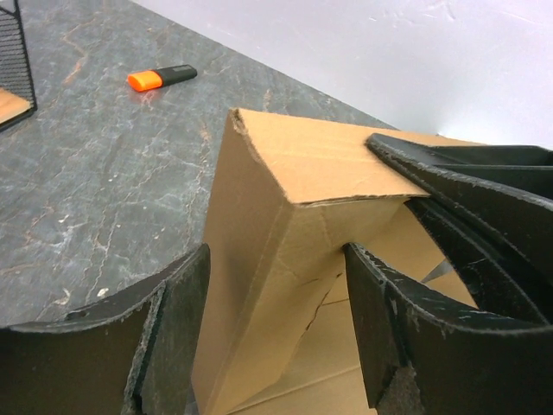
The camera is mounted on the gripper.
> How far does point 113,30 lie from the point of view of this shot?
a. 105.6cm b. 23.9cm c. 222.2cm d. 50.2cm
d.
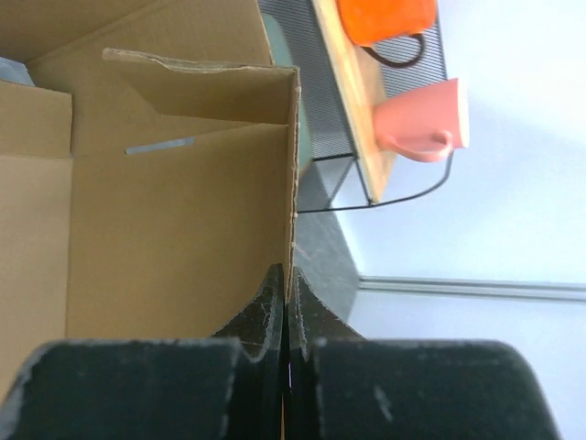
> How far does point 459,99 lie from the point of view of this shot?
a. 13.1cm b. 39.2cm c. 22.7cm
b.
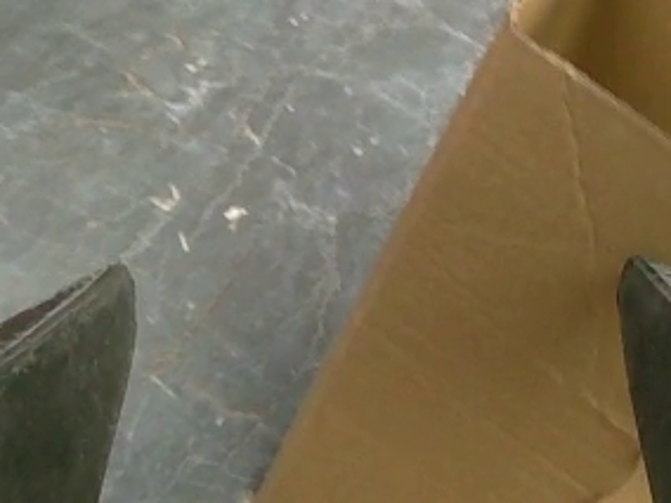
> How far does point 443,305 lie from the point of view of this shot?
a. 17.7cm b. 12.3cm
a.
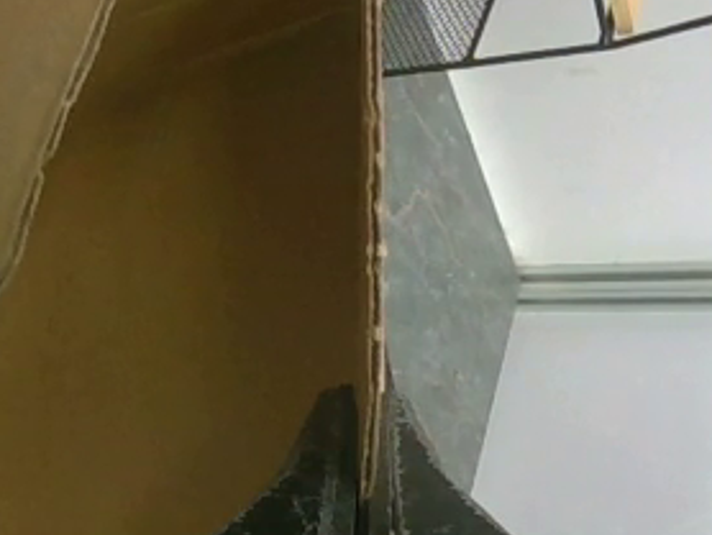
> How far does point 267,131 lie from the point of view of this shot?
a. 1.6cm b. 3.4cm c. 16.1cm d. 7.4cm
c.
